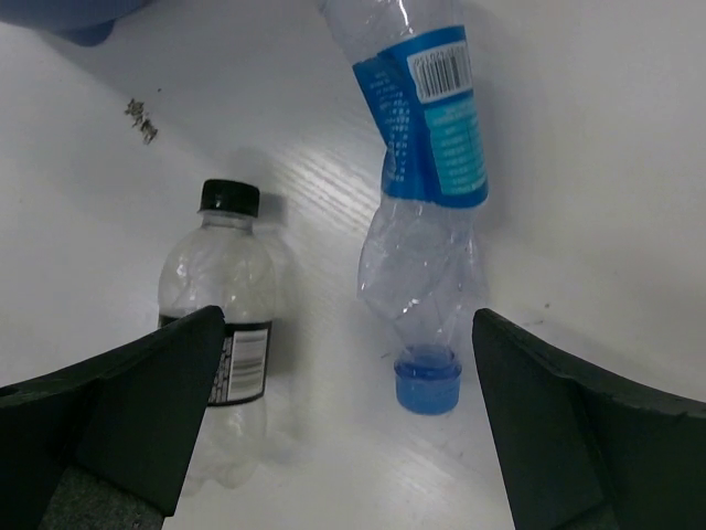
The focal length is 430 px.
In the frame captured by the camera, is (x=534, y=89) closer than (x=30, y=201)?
Yes

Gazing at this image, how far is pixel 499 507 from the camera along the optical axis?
0.758 ft

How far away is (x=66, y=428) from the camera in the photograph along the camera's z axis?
73 mm

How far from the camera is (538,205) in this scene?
0.220 meters

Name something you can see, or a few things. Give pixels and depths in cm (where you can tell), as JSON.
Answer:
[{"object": "clear black-capped bottle", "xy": [234, 282]}, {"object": "blue cap", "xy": [428, 384], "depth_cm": 20.7}]

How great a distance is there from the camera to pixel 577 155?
8.45 inches

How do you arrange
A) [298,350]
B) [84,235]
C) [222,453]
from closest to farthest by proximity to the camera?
[222,453]
[298,350]
[84,235]

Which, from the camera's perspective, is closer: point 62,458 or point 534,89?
point 62,458

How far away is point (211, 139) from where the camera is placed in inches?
10.10

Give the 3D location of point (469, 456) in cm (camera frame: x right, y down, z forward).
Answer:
(5.8, 10.5, 23.3)

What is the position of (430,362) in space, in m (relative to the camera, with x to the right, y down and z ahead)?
(0.033, 0.049, 0.211)

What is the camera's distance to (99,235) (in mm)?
276

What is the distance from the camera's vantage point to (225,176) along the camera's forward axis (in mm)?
256

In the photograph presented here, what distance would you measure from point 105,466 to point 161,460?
0.080 ft

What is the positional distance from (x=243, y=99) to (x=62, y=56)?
0.132 meters

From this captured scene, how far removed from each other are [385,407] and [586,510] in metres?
0.173

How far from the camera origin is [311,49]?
24.1cm

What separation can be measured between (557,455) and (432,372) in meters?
0.125
